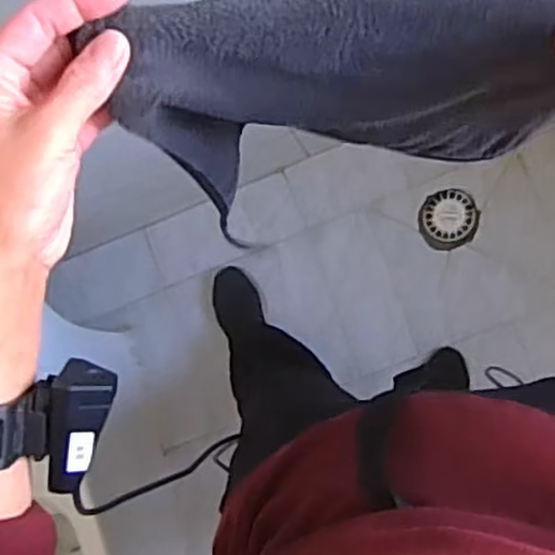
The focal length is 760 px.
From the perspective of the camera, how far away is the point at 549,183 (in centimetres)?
132.8

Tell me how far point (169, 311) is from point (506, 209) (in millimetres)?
639

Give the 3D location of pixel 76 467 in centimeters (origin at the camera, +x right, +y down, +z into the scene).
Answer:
(-10.7, 10.1, 39.7)

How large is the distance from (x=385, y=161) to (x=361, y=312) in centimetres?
26.6

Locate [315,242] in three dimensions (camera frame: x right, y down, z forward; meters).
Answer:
(0.070, -0.062, 1.408)

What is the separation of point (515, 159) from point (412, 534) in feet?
3.635

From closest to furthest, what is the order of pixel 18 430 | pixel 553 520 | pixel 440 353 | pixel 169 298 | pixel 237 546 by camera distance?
pixel 18 430, pixel 553 520, pixel 237 546, pixel 440 353, pixel 169 298

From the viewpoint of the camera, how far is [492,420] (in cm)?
48.8

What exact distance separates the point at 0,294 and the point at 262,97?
0.183m

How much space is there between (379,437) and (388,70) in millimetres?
220

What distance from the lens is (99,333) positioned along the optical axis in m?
1.449

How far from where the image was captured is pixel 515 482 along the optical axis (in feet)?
1.448

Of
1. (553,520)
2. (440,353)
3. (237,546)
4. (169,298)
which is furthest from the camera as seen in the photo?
(169,298)

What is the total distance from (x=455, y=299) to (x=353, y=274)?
18.7cm

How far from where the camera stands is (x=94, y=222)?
1431 millimetres

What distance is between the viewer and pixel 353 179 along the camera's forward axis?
1373 millimetres

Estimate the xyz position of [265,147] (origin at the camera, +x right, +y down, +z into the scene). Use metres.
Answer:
(-0.022, -0.229, 1.394)

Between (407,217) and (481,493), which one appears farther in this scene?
(407,217)

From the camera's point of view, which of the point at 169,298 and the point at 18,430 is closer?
the point at 18,430

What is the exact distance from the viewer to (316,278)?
140.4 cm

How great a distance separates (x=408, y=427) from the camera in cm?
47.8

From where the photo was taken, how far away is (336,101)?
0.453 metres
